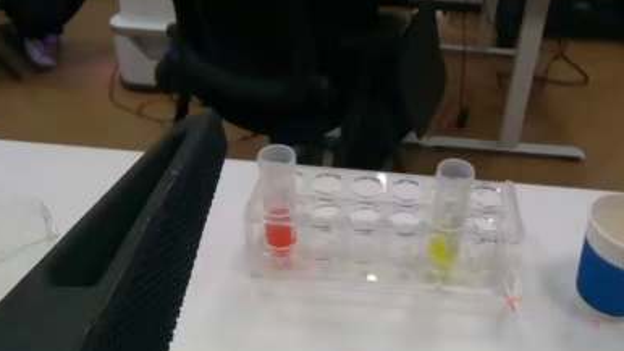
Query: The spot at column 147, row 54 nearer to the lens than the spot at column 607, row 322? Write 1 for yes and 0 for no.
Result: 0
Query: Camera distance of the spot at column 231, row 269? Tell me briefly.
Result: The depth is 1.7 feet.
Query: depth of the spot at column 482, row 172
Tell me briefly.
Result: It's about 5.9 feet away.
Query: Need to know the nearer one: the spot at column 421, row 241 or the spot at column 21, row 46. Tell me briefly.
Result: The spot at column 421, row 241, I think.
